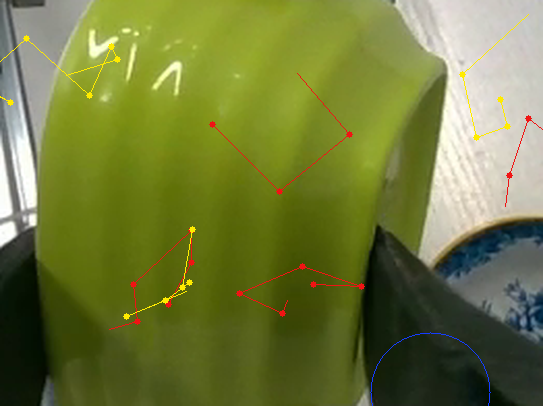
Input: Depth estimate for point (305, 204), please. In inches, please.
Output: 4.8
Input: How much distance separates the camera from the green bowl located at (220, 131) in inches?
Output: 4.6
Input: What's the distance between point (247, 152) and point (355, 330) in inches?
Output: 1.4
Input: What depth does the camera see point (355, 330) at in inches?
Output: 5.3
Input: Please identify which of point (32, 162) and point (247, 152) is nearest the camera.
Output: point (247, 152)
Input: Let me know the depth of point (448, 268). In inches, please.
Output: 15.5
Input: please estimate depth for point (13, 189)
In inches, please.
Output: 19.6
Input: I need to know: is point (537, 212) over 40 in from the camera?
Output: no
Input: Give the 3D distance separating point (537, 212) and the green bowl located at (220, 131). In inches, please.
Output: 14.2
